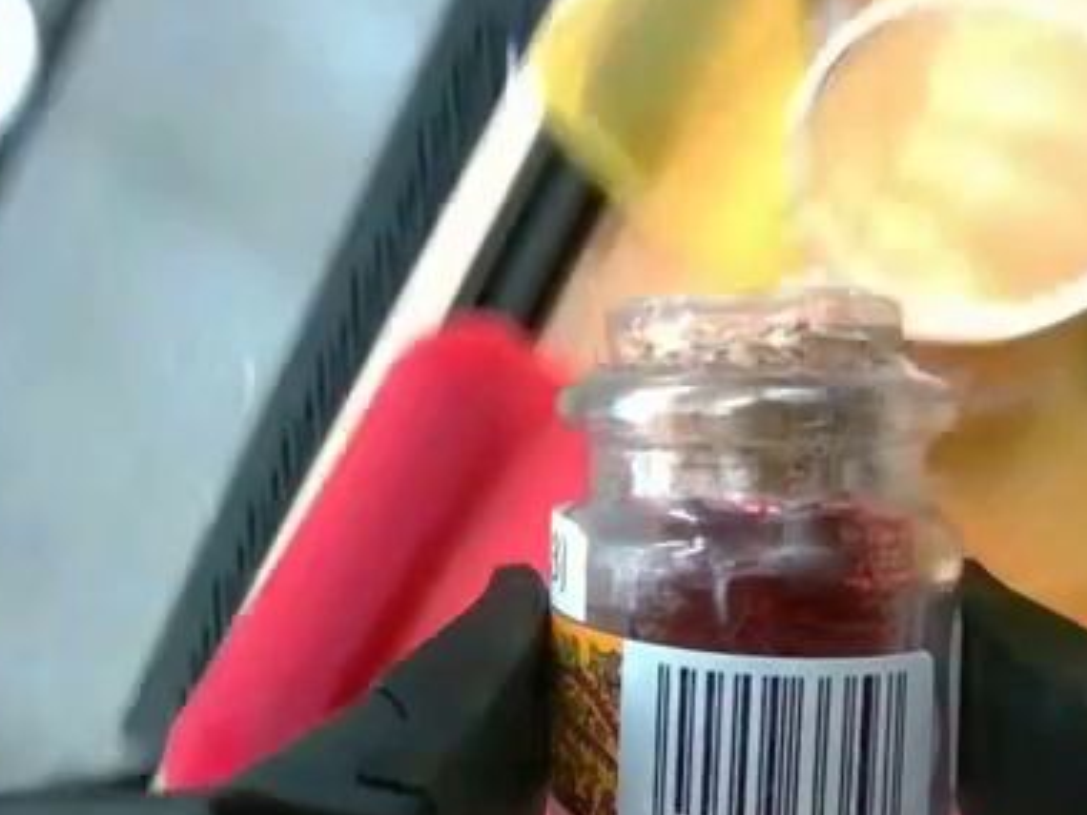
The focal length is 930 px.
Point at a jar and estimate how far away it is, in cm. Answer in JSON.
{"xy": [753, 547], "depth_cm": 7.9}
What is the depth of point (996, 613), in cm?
8.8
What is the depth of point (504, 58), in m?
0.275
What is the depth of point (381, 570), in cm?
23.5
